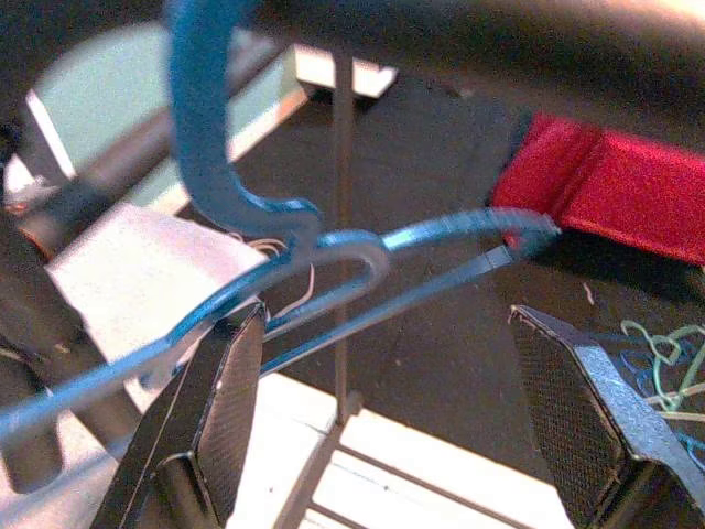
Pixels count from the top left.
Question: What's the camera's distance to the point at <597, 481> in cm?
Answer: 7.1 cm

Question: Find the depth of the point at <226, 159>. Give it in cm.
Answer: 7.9 cm

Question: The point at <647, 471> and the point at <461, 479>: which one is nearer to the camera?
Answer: the point at <647, 471>

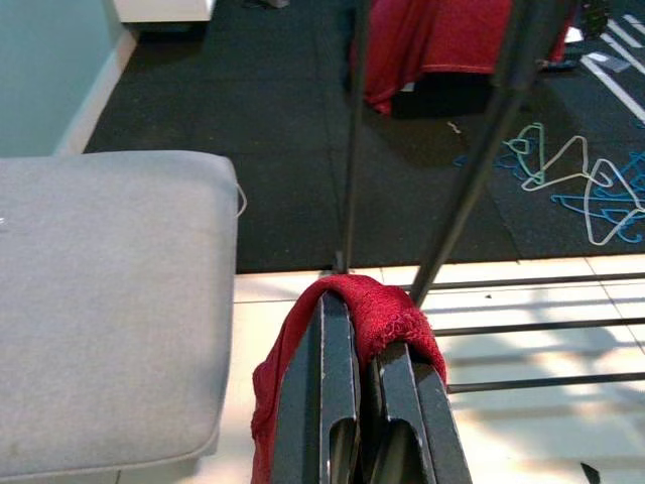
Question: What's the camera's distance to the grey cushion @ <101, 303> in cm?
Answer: 56.3 cm

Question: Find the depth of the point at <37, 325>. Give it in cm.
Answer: 53.7 cm

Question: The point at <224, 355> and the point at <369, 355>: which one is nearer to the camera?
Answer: the point at <369, 355>

